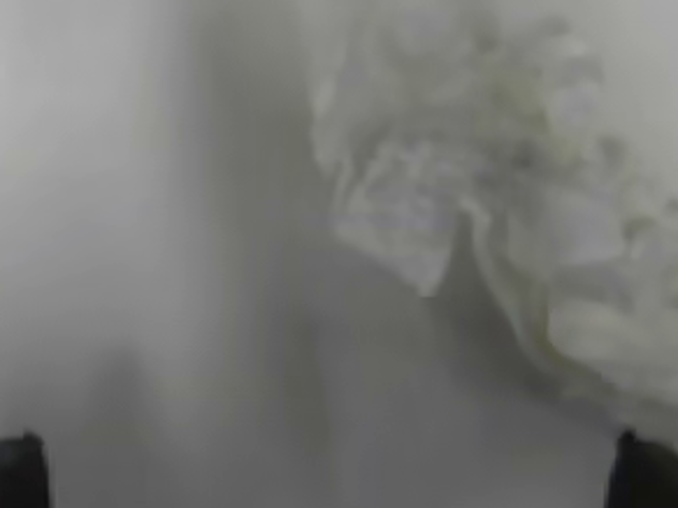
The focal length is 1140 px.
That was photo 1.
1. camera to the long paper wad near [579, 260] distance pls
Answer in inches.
6.6 inches or so.
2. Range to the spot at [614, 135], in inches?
Close to 6.6 inches.
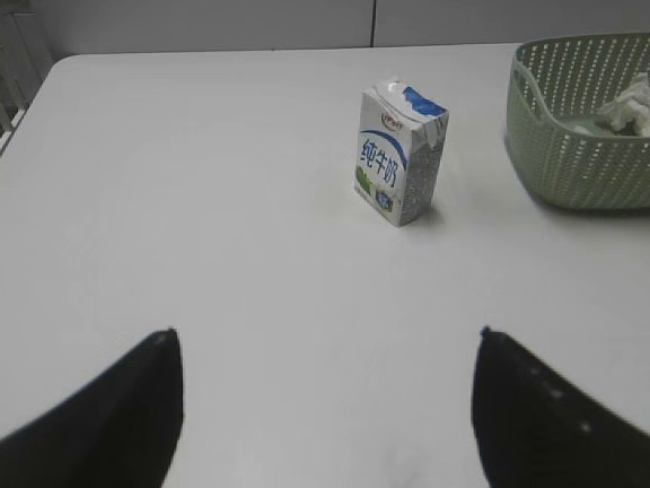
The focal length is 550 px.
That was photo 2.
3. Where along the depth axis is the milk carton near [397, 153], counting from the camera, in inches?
Roughly 17.5 inches.
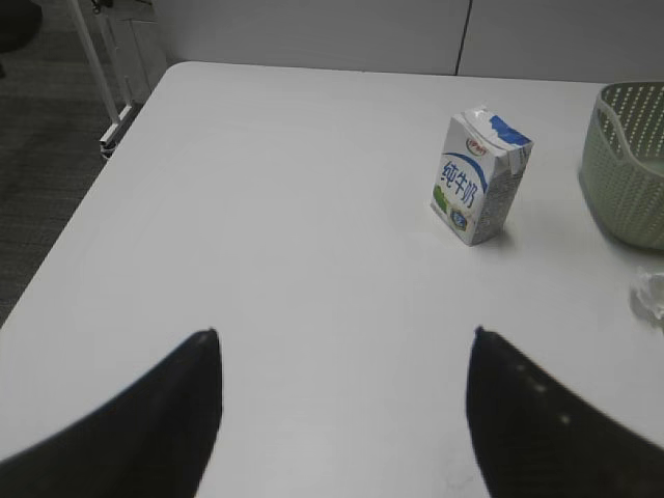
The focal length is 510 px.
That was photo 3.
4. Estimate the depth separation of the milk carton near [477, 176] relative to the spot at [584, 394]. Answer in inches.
Approximately 2.5 inches.
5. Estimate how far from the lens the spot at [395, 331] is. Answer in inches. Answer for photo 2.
It's 16.3 inches away.
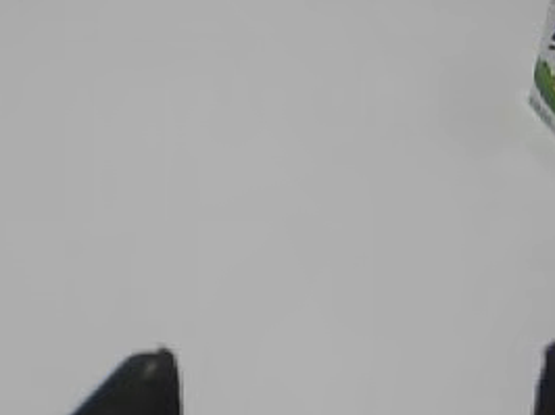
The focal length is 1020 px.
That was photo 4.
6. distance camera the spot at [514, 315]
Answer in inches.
The spot at [514, 315] sits about 16.6 inches away.
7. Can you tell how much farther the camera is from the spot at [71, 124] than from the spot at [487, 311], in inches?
I'd say 3.4 inches.
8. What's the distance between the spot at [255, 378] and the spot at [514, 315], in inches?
About 4.3 inches apart.
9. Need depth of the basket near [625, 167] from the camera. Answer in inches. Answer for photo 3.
That's 17.1 inches.
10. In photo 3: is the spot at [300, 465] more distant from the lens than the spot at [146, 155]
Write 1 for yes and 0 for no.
0
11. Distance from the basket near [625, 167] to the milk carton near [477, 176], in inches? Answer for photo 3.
My estimate is 4.9 inches.
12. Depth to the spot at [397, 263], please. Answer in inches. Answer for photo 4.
Approximately 17.5 inches.
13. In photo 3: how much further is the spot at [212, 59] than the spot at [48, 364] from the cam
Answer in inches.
Looks like 14.1 inches.
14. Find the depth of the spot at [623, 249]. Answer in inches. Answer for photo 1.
About 6.7 inches.
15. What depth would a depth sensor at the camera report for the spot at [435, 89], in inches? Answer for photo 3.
27.3 inches from the camera.
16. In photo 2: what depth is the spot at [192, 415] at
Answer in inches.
Roughly 14.5 inches.
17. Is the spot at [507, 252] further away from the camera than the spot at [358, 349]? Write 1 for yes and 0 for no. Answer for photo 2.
1
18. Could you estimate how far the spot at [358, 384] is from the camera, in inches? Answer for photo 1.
Around 6.8 inches.
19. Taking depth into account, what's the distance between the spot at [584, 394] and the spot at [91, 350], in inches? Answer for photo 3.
Just about 14.5 inches.
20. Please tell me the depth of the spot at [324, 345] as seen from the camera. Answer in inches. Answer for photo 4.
16.4 inches.
